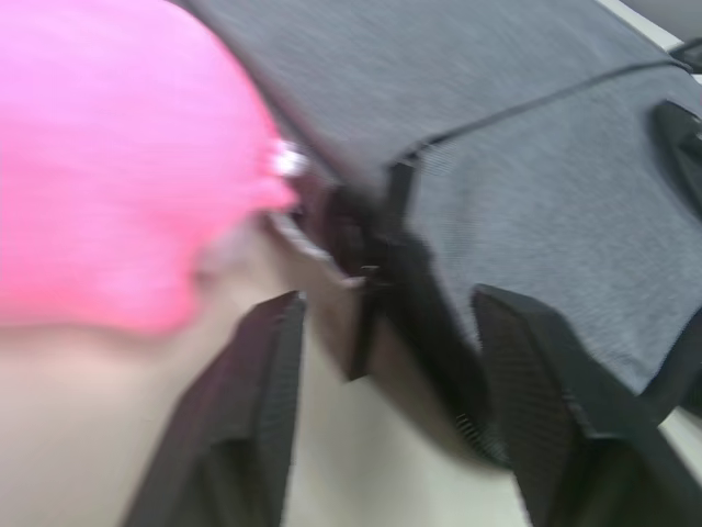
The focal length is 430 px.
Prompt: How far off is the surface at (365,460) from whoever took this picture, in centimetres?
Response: Approximately 12 centimetres.

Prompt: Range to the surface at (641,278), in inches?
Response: About 6 inches.

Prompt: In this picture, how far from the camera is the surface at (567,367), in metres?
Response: I'd estimate 0.07 metres.

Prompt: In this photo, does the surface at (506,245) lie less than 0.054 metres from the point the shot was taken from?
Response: no

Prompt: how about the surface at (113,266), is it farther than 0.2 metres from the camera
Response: no

